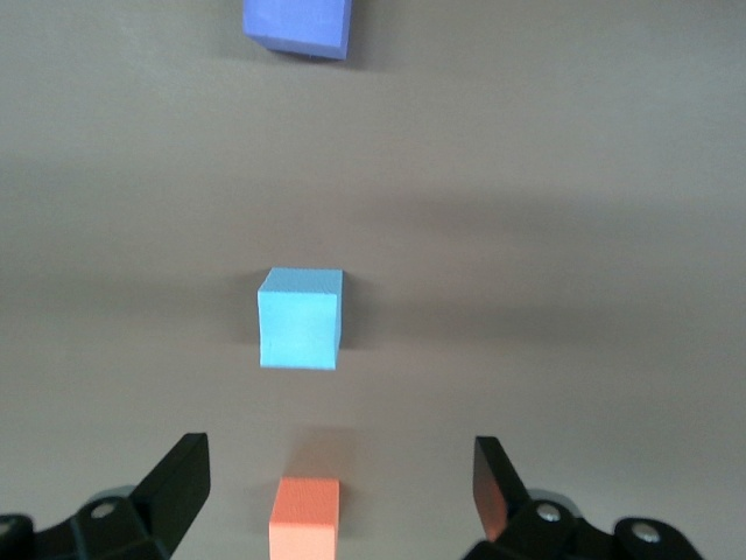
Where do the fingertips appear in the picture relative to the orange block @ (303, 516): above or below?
In the picture, the fingertips are above the orange block @ (303, 516).
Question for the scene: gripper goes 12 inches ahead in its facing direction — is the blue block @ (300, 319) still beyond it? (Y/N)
N
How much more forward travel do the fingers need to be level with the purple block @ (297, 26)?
The purple block @ (297, 26) is 5.2 inches ahead.
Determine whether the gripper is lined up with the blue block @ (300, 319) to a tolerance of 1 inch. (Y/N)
N
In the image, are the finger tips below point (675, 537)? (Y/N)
N.
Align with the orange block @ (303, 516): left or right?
Left, that's it.
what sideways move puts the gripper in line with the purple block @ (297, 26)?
About 1.4 inches to the left, I think.
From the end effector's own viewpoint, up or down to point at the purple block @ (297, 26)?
Up, in its own frame.
